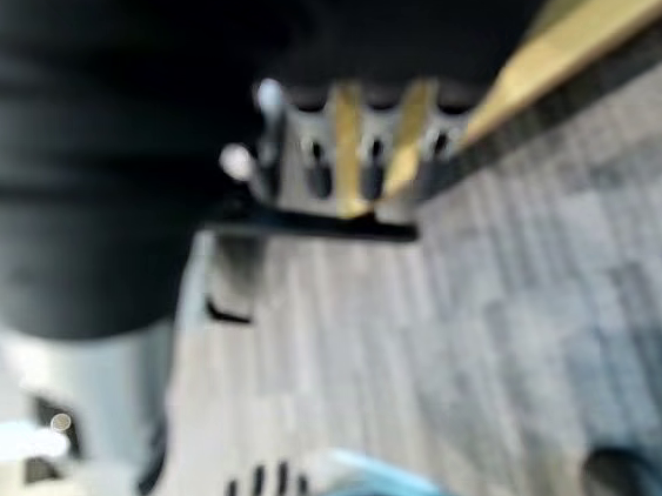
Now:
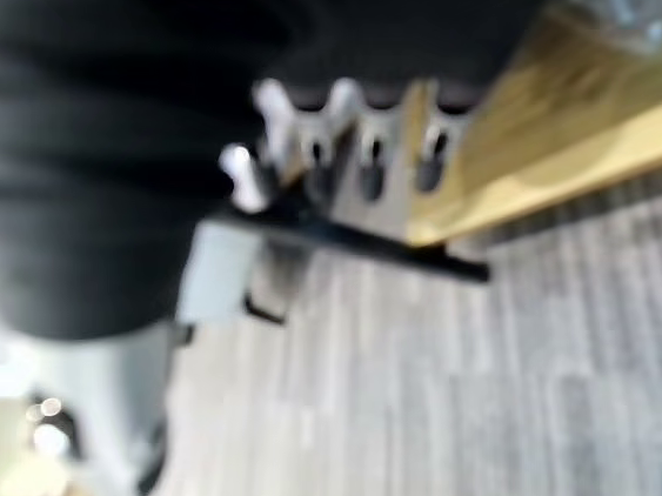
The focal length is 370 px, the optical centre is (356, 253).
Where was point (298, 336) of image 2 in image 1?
[266, 330]
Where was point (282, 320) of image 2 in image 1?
[249, 318]
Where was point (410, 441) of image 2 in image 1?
[378, 395]
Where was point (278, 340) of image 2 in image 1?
[248, 338]
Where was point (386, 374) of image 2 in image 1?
[349, 342]
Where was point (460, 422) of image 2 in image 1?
[415, 366]
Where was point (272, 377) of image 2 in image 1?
[248, 375]
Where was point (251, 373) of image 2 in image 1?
[227, 376]
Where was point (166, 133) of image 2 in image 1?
on the gripper
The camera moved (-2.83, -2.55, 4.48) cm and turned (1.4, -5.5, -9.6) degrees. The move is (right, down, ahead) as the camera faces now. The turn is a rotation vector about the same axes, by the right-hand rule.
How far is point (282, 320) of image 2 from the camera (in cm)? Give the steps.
Same point in image 1: (249, 318)
Lens distortion: small
Without the rotation = (249, 318) rotated by (-1.4, 5.5, 9.6) degrees = (276, 310)
Disparity in y = 310 - 320 = -10 px
Pixels from centre = 310 - 253 = 57 px
Depth = (focal length * move down - pixels from centre * move ahead) / disparity = (370 * (-2.55) - 57 * 4.48) / (-10) = (-943.5 - 255.36) / (-10) = -1198.86 / (-10) = 119.9 cm
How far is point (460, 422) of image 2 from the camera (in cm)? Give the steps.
Same point in image 1: (415, 366)
Lens distortion: small
Without the rotation = (415, 366) rotated by (-1.4, 5.5, 9.6) degrees = (431, 390)
Disparity in y = 390 - 422 = -32 px
Pixels from centre = 390 - 253 = 137 px
Depth = (focal length * move down - pixels from centre * move ahead) / disparity = (370 * (-2.55) - 137 * 4.48) / (-32) = (-943.5 - 613.76) / (-32) = -1557.26 / (-32) = 48.7 cm
